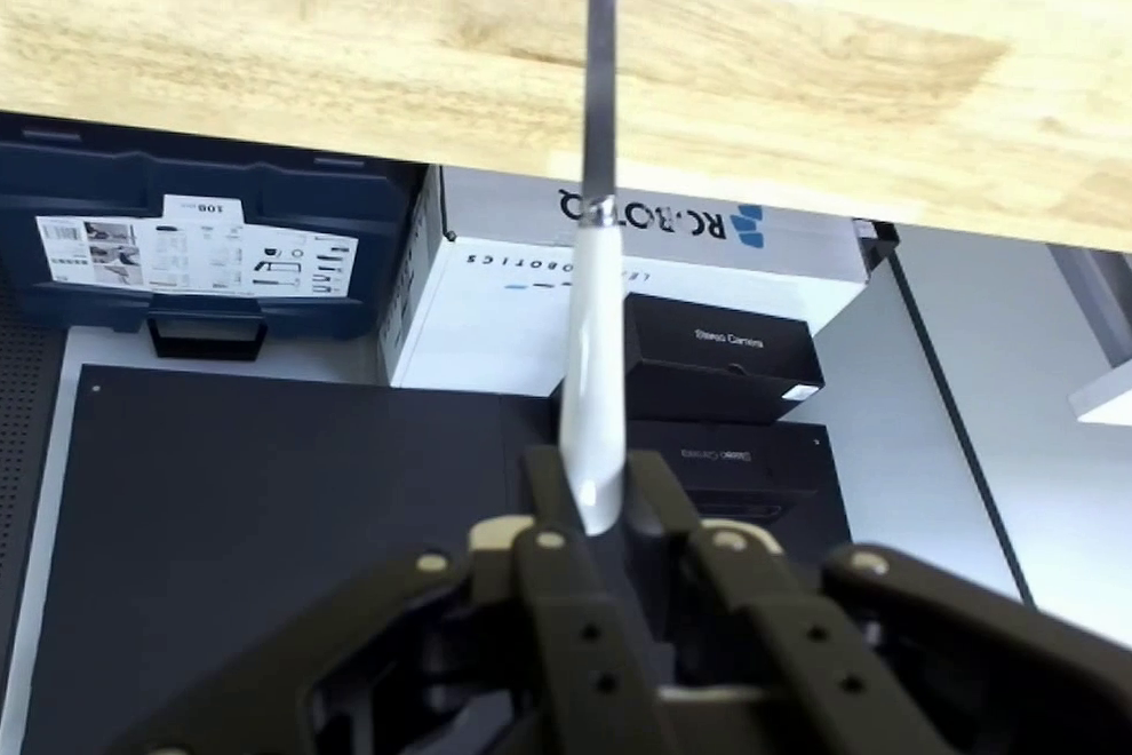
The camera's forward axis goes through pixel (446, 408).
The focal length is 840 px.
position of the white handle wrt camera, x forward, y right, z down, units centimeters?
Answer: [15.7, 2.7, 0.3]
